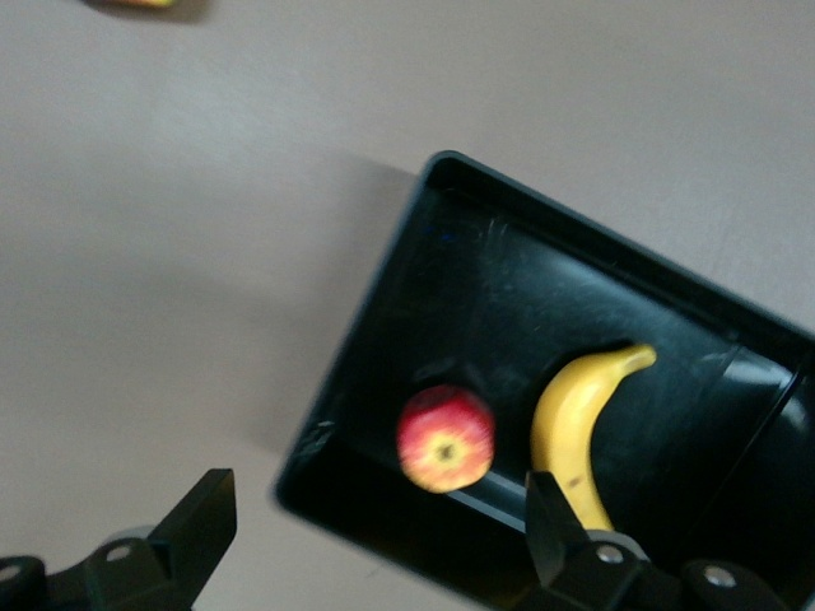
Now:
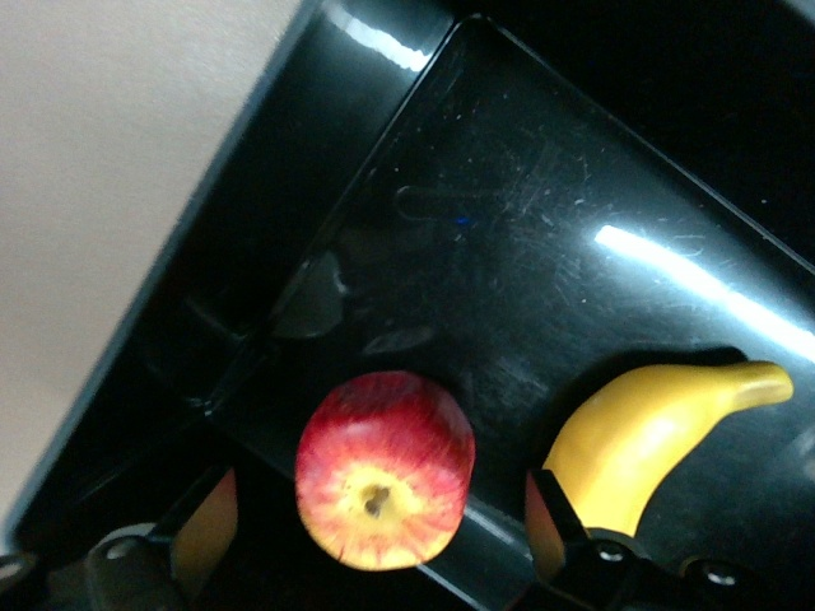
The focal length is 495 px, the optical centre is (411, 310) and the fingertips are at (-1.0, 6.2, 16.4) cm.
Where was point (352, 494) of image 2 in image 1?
[432, 451]
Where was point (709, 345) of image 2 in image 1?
[611, 339]
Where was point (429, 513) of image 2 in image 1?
[475, 452]
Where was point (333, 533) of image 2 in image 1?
[425, 474]
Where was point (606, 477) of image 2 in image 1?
[565, 425]
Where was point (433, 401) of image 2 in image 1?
[464, 397]
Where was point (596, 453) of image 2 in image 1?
[557, 411]
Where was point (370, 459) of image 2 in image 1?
[438, 430]
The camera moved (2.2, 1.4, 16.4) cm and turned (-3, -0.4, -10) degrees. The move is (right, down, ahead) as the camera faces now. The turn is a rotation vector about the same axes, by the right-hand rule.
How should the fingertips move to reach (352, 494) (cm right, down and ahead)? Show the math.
Match in image 1: (432, 451)
Lens distortion: small
Corrected for the turn = (432, 451) rotated by (3, 0.4, 10) degrees = (413, 425)
Disparity in y = 425 - 494 = -69 px
Pixels from centre = 425 - 310 = 115 px
Depth = (focal length × move down - pixels from centre × move ahead) / disparity = (495 × 1.4 - 115 × 16.4) / (-69) = (693 - 1886) / (-69) = -1193 / (-69) = 17.3 cm
Right of the camera = (x - centre x) × depth / focal length = (352 - 411) × 17.3 / 495 = -2.1 cm
Down from the camera = (y - centre y) × depth / focal length = (494 - 310) × 17.3 / 495 = 6.4 cm
From the fingertips = (right, down, depth) - fingertips = (-2.1, 6.4, 17.3) - (-1.0, 6.2, 16.4) = (-1.1, 0.2, 0.9) cm
Would closing now pinch that exact spot? maybe
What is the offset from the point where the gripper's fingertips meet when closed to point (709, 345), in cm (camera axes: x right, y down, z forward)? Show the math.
Match in image 1: (611, 339)
Lens distortion: small
Corrected for the turn = (611, 339) rotated by (3, 0.4, 10) degrees = (608, 348)
Disparity in x = 608 - 709 = -101 px
Pixels from centre = 608 - 411 = 197 px
Depth = (focal length × move right - pixels from centre × move ahead) / disparity = (495 × 2.2 - 197 × 16.4) / (-101) = (1089 - 3230.8) / (-101) = -2141.8 / (-101) = 21.2 cm
Right of the camera = (x - centre x) × depth / focal length = (709 - 411) × 21.2 / 495 = 12.8 cm
Down from the camera = (y - centre y) × depth / focal length = (345 - 310) × 21.2 / 495 = 1.5 cm
From the fingertips = (right, down, depth) - fingertips = (12.8, 1.5, 21.2) - (-1.0, 6.2, 16.4) = (13.8, -4.7, 4.8) cm
Would closing now pinch that exact spot? no
